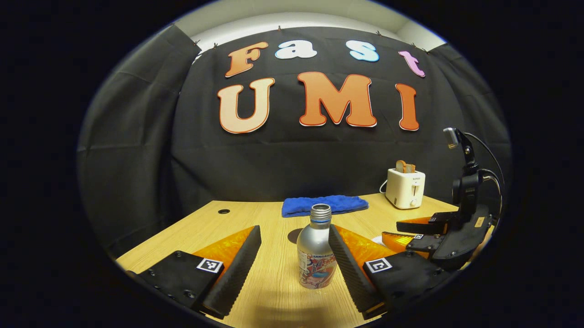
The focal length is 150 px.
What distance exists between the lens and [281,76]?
1.878 ft

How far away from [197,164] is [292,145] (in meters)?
0.493

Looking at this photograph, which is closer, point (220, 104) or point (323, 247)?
point (323, 247)

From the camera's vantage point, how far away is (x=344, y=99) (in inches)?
22.71

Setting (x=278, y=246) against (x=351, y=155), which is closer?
(x=278, y=246)

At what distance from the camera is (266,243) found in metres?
0.337

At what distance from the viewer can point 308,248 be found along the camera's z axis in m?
0.158

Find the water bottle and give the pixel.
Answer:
(316, 253)

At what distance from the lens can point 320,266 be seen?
0.510 feet

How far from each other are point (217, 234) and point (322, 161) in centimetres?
52.9

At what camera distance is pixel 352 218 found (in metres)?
0.439

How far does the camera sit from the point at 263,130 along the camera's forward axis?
2.002 feet

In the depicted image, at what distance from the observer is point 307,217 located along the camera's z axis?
0.493 meters

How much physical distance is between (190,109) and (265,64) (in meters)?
0.487

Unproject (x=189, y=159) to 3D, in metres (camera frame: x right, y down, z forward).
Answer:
(-0.535, -0.042, 0.629)

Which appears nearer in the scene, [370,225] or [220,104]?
[370,225]

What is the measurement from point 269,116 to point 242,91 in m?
0.216

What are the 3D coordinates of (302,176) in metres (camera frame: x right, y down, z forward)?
(0.047, 0.055, 0.654)
